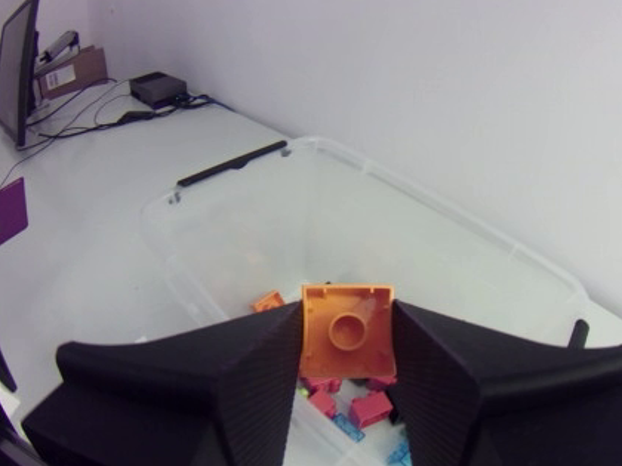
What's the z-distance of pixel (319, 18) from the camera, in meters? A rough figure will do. About 0.51 meters.
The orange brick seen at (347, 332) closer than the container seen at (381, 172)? Yep.
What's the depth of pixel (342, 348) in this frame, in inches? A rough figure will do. About 4 inches.
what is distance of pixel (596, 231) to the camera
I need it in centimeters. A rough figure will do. About 35 centimeters.
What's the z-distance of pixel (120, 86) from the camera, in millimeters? About 1050 millimeters.
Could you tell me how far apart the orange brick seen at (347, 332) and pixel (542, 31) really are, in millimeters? About 430 millimeters.
